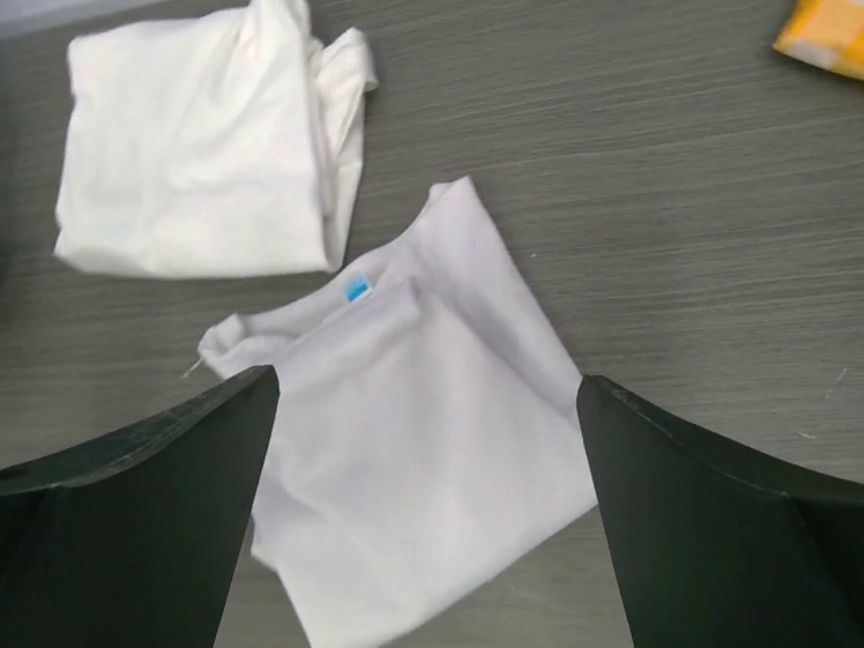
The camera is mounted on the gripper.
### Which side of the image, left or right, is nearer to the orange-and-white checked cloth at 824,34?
Right.

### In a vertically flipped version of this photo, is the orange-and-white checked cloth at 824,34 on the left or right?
Right.

